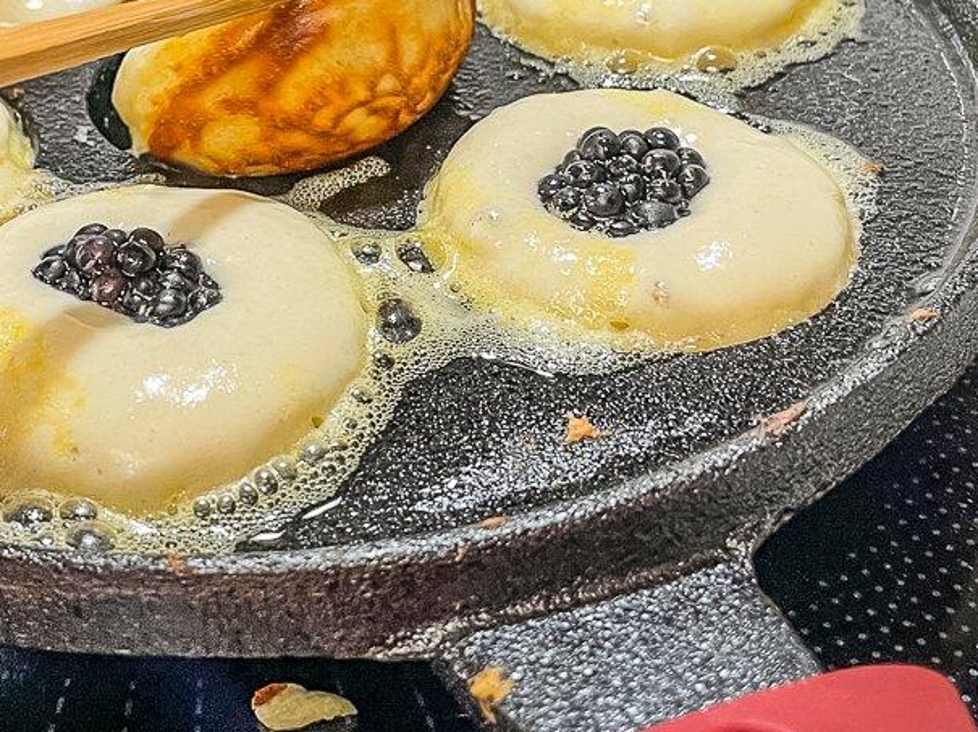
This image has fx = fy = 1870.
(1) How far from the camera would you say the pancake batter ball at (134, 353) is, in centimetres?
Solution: That's 23.9 cm.
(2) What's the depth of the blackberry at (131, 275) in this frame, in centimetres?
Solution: It's 25.0 cm away.
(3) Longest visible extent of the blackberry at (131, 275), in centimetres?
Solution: I'd put the blackberry at (131, 275) at 2.4 cm.
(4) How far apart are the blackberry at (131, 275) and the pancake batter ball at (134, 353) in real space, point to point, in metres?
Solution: About 0.014 m apart.
